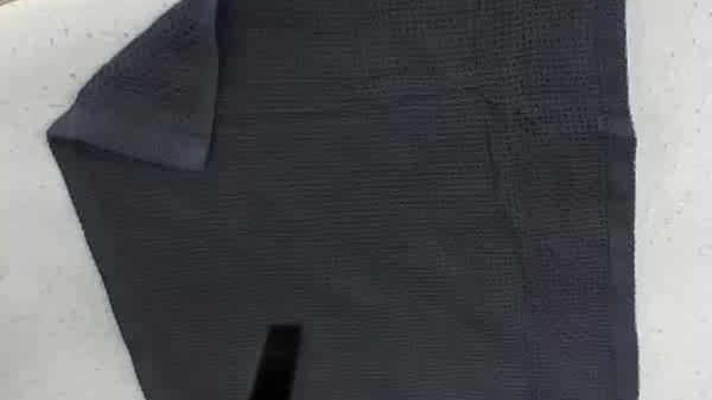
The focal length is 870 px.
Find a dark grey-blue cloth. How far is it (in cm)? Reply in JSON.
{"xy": [347, 145], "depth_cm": 52.2}
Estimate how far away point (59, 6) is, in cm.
48.0
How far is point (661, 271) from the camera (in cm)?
57.6
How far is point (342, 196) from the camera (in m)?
0.54
